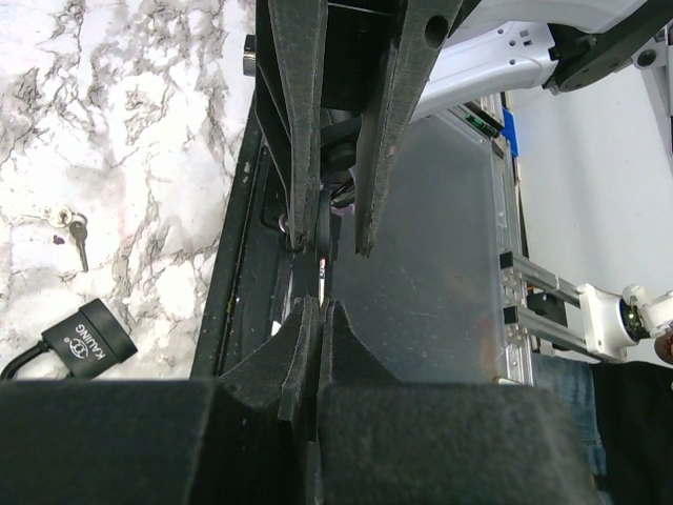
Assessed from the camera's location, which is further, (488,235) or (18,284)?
(488,235)

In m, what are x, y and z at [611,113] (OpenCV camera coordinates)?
(1.484, -0.791, 2.229)

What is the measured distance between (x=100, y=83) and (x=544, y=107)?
278.1cm

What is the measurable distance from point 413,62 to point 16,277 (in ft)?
1.169

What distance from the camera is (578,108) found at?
2.395 metres

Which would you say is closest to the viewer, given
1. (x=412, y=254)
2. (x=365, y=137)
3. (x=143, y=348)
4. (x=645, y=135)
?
(x=365, y=137)

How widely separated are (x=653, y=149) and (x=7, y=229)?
2519 mm

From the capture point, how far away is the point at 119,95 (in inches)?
16.81

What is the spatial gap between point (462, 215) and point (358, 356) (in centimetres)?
71.0

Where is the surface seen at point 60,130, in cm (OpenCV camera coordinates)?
(-26.2, -11.9, 38.2)

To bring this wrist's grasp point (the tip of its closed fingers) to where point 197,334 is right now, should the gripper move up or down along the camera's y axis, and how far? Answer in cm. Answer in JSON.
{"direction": "down", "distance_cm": 5.7}

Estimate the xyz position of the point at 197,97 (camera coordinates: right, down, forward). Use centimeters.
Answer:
(-16.9, -19.0, 48.4)

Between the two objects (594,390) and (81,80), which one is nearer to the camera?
(81,80)

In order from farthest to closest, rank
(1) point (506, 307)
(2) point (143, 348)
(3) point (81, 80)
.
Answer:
(1) point (506, 307) → (3) point (81, 80) → (2) point (143, 348)

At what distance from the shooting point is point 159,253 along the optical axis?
40.8cm

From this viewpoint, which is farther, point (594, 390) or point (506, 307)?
point (594, 390)

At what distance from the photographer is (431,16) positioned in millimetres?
134

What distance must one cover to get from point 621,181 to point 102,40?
236.4cm

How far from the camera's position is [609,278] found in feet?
6.575

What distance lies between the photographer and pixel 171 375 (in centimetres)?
38.4

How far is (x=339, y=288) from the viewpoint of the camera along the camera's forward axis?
532 mm

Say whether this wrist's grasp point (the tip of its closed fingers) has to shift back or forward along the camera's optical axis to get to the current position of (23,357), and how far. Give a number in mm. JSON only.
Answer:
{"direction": "forward", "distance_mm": 160}

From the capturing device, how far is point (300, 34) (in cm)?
13.2

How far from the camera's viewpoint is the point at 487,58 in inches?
15.99

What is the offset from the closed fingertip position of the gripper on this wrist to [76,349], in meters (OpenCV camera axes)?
(-0.200, 0.053, 0.171)

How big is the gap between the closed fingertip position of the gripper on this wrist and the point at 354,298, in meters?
0.396

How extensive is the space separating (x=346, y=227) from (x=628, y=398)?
0.817 meters
